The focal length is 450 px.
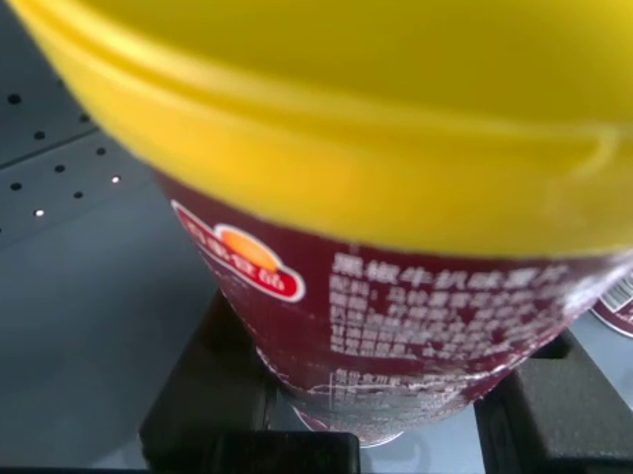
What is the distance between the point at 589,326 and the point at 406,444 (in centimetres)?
13.1

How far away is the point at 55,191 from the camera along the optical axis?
278 millimetres

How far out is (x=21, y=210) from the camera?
27.4 centimetres

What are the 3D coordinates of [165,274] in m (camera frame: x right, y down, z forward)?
(-0.093, 0.023, 0.282)

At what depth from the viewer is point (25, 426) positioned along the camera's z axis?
9.12 inches

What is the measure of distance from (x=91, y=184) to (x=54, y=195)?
0.072 feet

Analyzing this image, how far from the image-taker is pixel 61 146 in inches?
10.28

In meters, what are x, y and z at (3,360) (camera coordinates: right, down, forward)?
(-0.171, 0.068, 0.249)

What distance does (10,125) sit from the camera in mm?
237

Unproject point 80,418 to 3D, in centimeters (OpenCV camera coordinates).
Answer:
(-12.3, 9.5, 23.6)

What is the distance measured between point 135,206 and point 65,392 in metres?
0.122

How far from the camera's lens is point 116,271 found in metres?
0.280

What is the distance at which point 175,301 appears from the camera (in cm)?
27.4

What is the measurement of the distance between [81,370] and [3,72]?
157mm

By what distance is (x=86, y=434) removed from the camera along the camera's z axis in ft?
0.760

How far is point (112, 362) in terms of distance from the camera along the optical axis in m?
0.252

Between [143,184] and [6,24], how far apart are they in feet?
0.403

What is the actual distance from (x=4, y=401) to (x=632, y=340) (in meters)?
0.350
